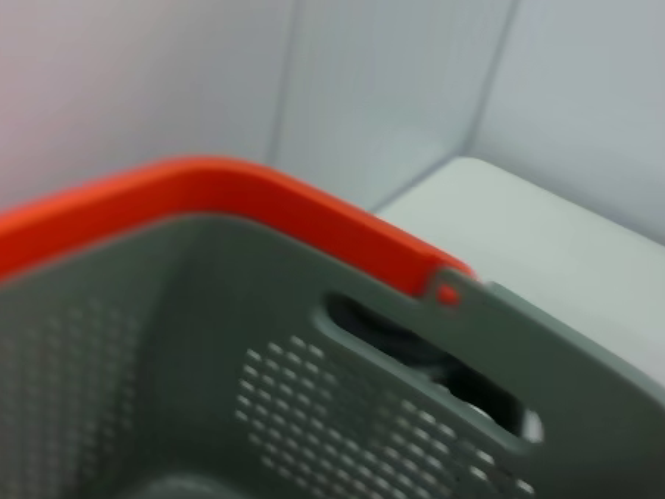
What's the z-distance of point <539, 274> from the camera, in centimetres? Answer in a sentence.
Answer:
The z-distance from the camera to point <539, 274> is 71.8 centimetres.
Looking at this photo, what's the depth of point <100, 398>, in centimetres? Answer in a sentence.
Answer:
Looking through the camera, point <100, 398> is about 41.2 centimetres away.
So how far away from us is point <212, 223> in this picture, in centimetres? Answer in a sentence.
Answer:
Along the camera's viewing axis, point <212, 223> is 39.8 centimetres out.
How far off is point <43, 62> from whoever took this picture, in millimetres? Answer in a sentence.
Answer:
From the viewpoint of this photo, point <43, 62> is 364 millimetres away.
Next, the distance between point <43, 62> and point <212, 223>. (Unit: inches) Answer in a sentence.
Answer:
Taking depth into account, point <43, 62> and point <212, 223> are 3.7 inches apart.
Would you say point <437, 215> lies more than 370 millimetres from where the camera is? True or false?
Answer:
True
